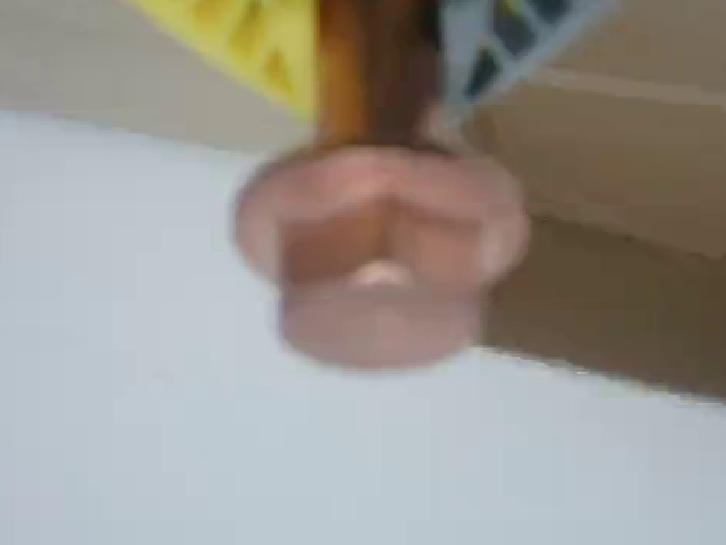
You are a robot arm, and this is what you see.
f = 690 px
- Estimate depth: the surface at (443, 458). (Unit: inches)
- about 14.4 in
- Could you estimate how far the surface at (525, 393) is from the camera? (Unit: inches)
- about 13.8 in
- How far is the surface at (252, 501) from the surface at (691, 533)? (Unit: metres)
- about 0.233 m
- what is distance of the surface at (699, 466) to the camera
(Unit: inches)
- about 14.0 in
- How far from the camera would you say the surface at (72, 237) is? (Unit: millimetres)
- about 341 mm
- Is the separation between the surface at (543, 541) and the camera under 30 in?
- yes
